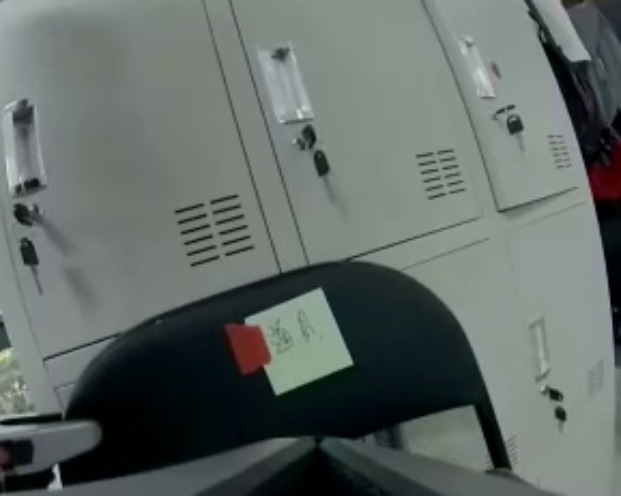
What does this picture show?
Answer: A tilted view of light grey metal lockers with keys in their locks, behind a black chair back that has a handwritten note on it.
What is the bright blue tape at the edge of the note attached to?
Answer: The tape is red, not blue.
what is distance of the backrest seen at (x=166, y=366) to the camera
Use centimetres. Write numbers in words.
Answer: twenty-six centimetres
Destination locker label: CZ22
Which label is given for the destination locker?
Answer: The destination locker label is CZ22.
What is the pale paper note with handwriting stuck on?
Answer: The note is stuck on the black chair back.
